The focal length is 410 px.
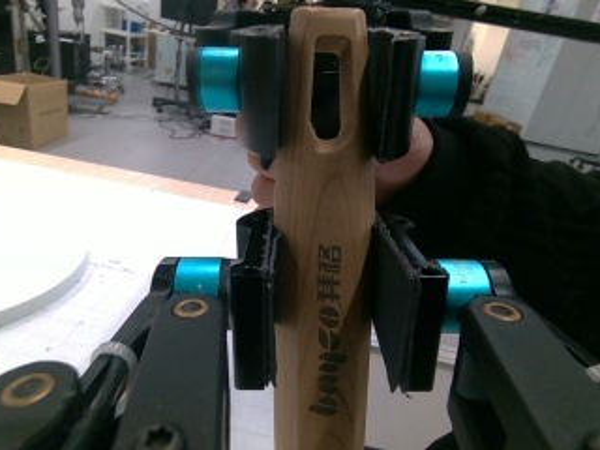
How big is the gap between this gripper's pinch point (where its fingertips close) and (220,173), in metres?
2.591

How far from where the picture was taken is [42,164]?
22.39 inches

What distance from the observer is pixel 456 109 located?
8.5 cm

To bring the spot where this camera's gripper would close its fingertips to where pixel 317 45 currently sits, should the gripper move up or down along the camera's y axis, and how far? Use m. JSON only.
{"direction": "up", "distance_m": 0.043}

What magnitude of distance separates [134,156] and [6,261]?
2464mm

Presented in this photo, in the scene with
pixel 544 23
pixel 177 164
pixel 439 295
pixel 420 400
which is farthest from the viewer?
pixel 177 164

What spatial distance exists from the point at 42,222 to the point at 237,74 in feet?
1.364

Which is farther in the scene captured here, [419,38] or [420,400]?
[420,400]

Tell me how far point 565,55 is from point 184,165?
3516mm

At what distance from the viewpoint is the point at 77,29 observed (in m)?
3.399

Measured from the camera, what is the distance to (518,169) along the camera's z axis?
241 millimetres

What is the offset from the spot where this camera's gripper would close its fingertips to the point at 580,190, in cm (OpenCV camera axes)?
(16.9, -2.9, 14.4)

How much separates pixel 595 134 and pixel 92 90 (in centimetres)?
453.6

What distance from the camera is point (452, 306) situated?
0.077 m

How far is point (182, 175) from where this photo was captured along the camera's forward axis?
8.124 ft

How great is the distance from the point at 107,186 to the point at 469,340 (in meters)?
0.551

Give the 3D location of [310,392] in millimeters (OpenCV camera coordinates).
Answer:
(2, 37, 91)

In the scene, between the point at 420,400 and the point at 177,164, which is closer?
the point at 420,400

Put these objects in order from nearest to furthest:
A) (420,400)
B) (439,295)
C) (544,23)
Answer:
(439,295) < (420,400) < (544,23)

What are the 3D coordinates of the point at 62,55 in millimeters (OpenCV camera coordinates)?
(-1999, -1430, 3315)

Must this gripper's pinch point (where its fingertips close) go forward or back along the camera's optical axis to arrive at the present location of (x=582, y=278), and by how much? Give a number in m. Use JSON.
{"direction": "forward", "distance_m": 0.138}

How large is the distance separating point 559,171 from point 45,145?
113.66 inches

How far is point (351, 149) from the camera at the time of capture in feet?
0.274

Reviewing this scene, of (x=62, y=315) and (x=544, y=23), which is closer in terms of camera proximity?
(x=62, y=315)

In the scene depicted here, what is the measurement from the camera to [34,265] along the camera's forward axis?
0.337m

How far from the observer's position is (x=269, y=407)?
0.269 metres

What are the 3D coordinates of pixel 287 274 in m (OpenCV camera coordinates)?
(-0.003, 0.011, 0.089)
